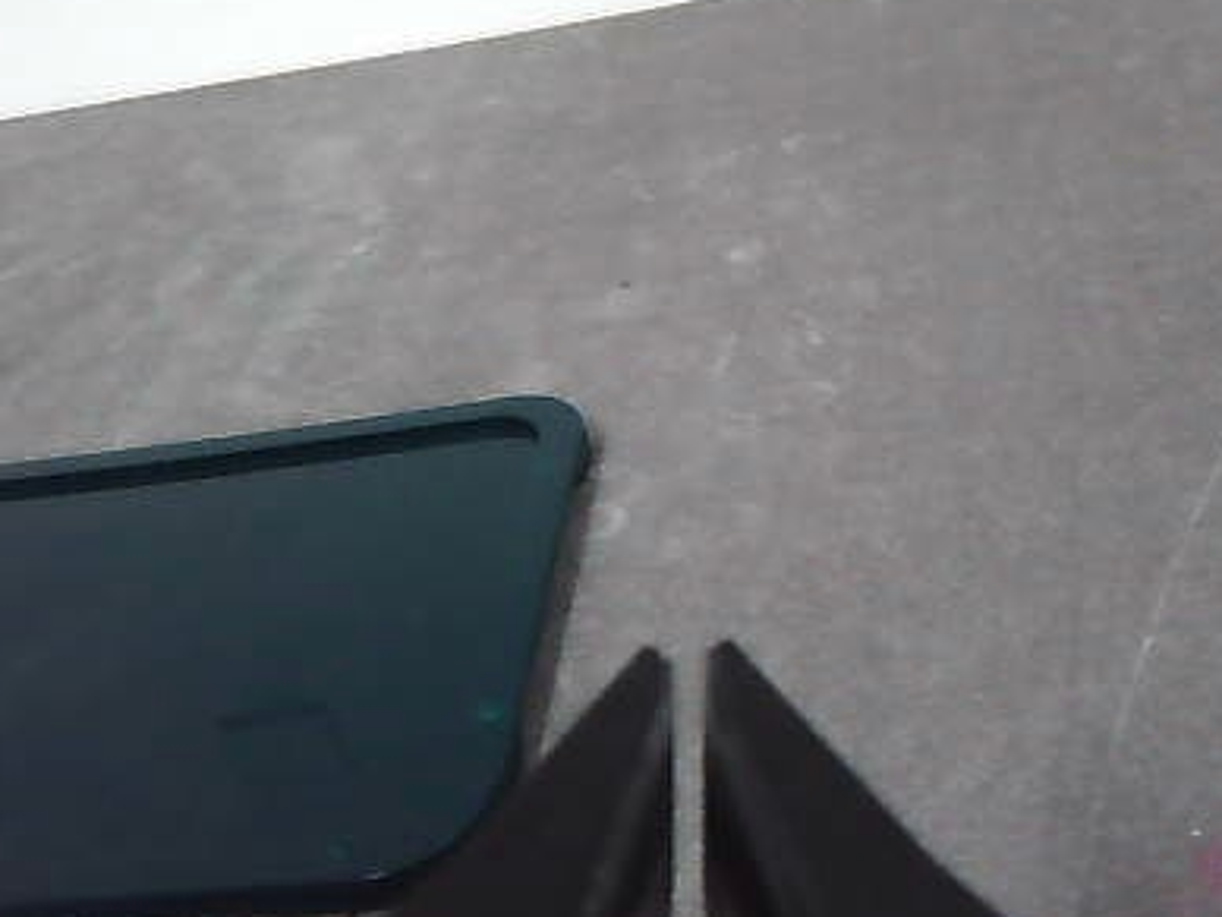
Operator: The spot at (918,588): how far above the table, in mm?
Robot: 0
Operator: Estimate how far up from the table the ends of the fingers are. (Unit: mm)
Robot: 127
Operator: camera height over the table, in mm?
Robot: 215
